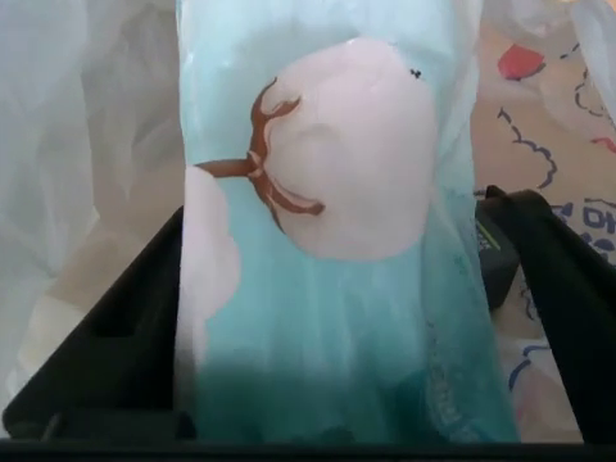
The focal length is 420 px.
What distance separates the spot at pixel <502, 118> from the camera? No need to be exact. 10 in
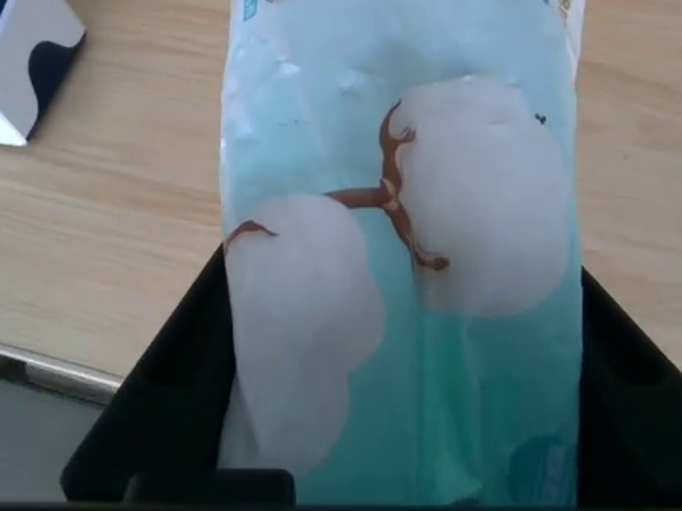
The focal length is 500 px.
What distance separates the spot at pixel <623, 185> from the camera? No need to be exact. 12 in
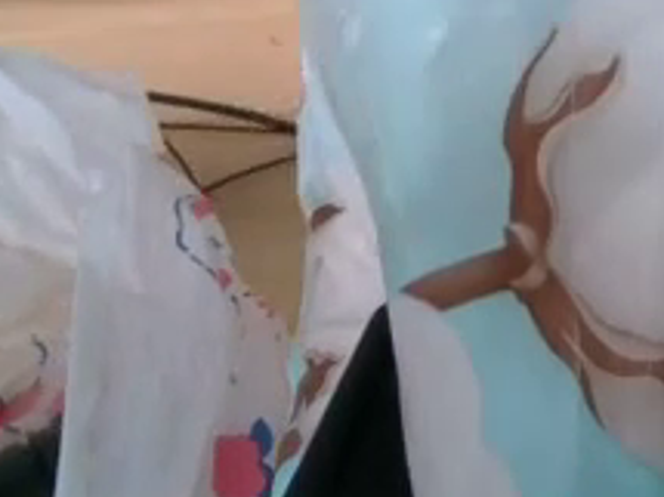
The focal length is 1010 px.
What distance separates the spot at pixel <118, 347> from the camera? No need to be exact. 11 in
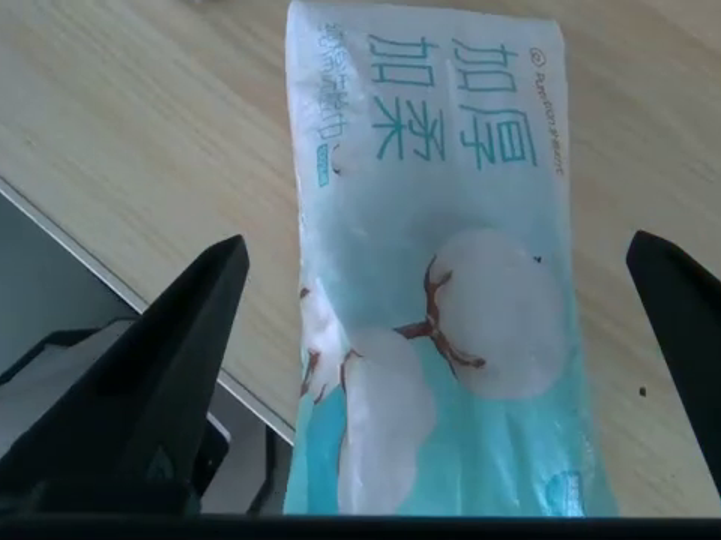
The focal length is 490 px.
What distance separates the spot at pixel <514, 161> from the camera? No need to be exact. 6 in
